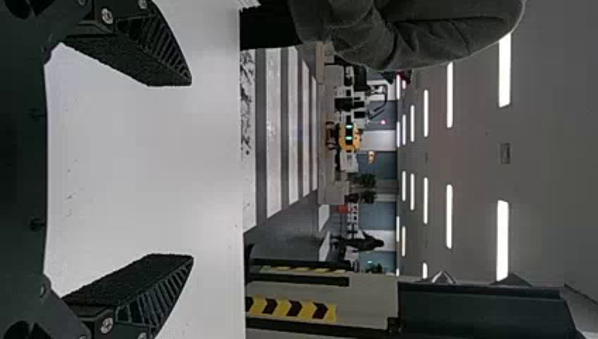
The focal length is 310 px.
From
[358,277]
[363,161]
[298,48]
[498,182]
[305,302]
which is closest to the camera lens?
[305,302]

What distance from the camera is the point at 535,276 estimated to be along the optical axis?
3.027 metres

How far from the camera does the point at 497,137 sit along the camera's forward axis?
12.877 feet

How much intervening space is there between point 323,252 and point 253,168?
16.413 ft

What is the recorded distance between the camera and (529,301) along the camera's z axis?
1364 mm

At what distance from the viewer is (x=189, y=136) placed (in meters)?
0.459

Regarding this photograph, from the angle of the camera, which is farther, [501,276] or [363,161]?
[363,161]

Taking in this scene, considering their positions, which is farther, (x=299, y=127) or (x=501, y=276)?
(x=299, y=127)

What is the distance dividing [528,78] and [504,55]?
614 millimetres

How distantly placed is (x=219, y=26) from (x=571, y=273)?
128.81 inches

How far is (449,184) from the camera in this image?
6150 mm

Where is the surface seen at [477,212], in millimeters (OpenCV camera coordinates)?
(2607, 667, 4574)

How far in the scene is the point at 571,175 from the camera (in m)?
2.518

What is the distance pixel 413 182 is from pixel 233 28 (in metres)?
8.468

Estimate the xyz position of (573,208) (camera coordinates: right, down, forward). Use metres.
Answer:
(2.222, 0.331, 2.504)

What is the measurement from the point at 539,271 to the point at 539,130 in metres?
1.378

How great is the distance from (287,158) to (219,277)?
134.95 inches

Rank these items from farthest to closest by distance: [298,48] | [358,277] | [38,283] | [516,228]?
[298,48], [516,228], [358,277], [38,283]

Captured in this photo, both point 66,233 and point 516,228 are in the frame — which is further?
point 516,228

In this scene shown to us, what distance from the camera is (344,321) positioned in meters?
2.183

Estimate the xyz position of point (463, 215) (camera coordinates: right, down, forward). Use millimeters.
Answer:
(2732, 809, 5223)

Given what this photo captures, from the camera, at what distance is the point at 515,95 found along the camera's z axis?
11.268ft

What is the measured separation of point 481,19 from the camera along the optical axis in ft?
2.517
